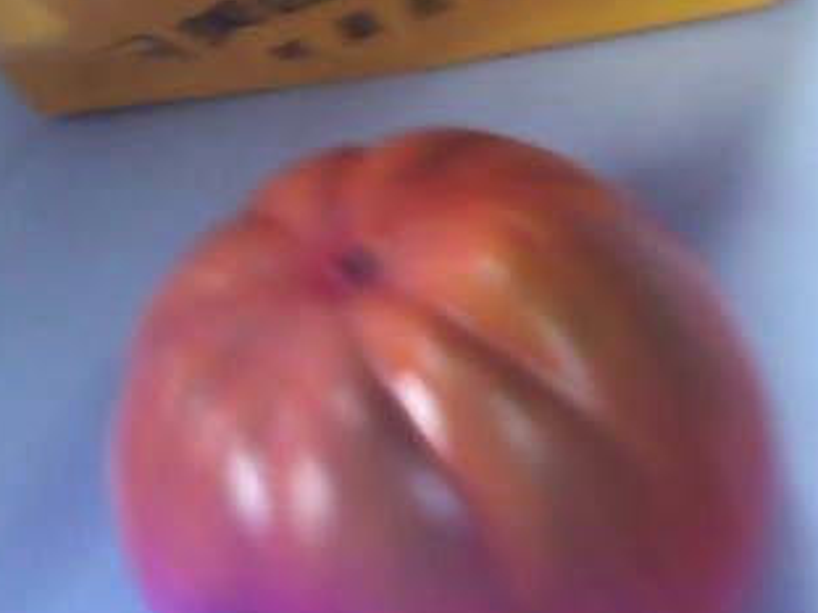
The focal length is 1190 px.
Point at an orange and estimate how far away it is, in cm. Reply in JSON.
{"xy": [440, 453], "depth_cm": 11.1}
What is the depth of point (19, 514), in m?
0.211
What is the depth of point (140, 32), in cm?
19.6
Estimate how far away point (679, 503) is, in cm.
11.8
